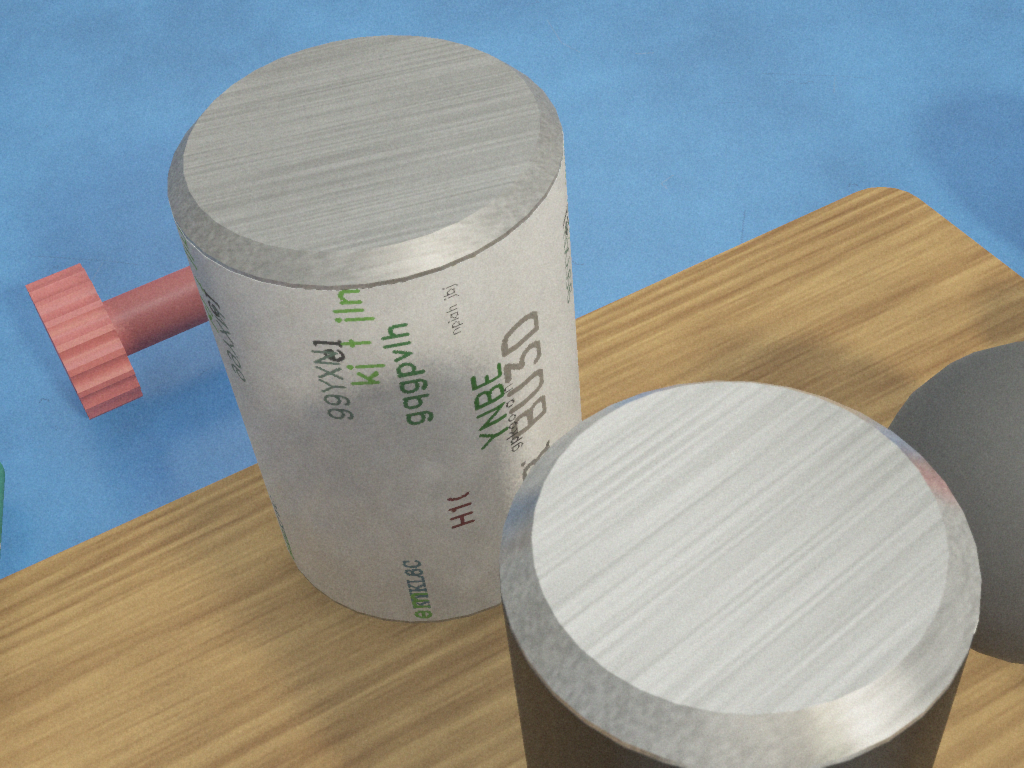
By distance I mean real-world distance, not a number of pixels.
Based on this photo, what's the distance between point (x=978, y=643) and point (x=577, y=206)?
18.8 cm.
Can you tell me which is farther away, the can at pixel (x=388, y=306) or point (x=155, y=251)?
Point (x=155, y=251).
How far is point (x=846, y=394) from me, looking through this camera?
33.6 cm.
